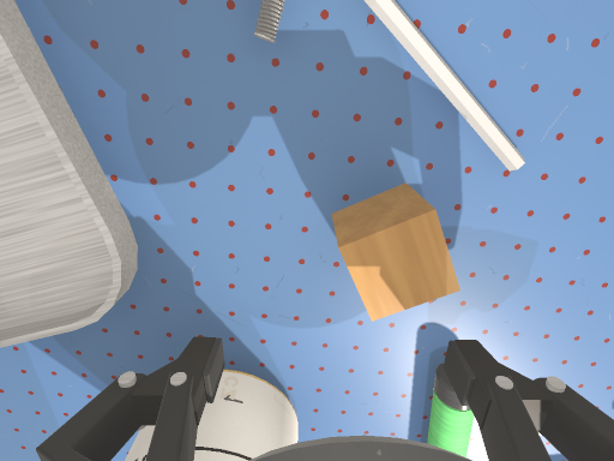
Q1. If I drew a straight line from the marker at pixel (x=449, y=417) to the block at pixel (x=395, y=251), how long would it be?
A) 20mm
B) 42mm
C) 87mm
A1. C

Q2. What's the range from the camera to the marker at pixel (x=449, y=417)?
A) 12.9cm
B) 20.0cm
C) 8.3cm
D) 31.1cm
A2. A

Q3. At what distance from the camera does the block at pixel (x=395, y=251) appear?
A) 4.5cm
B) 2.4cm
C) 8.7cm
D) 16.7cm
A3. C

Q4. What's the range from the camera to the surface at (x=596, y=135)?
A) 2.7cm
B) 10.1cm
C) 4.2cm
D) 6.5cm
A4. B

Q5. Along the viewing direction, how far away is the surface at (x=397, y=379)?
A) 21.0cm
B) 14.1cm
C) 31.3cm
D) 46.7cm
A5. B

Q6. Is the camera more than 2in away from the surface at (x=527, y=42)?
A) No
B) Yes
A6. B

